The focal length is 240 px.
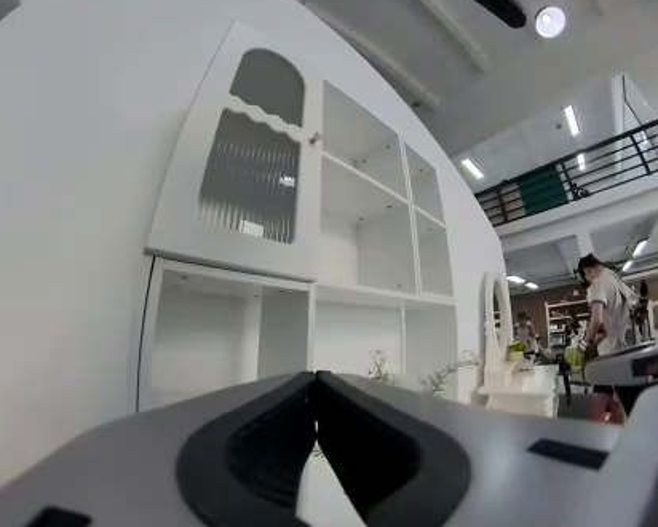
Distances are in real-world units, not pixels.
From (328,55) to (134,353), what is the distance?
174.9 cm

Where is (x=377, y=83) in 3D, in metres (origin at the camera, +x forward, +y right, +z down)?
(1.517, 0.381, -1.317)

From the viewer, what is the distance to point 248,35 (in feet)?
1.490

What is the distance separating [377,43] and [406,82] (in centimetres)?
95.7

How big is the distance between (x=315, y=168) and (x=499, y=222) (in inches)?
174.99

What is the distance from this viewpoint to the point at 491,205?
153.82 inches

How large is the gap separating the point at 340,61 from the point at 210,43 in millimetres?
934

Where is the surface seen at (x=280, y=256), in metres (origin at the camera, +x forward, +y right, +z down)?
(0.409, -0.084, -0.012)

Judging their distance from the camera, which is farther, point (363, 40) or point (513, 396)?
point (363, 40)

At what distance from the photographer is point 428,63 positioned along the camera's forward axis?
366.7 cm

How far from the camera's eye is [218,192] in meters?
0.356

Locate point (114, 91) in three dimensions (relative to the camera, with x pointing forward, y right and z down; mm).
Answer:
(452, -621, -508)

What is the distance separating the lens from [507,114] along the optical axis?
3.352m

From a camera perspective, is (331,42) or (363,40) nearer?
(331,42)

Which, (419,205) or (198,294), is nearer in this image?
(198,294)

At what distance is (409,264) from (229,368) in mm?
602

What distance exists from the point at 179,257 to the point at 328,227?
1.941 feet

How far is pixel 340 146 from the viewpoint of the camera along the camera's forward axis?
36.03 inches

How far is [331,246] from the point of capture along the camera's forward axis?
84.2 cm

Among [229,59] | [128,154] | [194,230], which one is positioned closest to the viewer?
[194,230]

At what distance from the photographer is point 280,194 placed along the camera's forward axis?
43.3 centimetres

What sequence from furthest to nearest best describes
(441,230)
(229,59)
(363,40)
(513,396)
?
(363,40) → (513,396) → (441,230) → (229,59)

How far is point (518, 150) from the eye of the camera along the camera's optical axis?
11.280ft
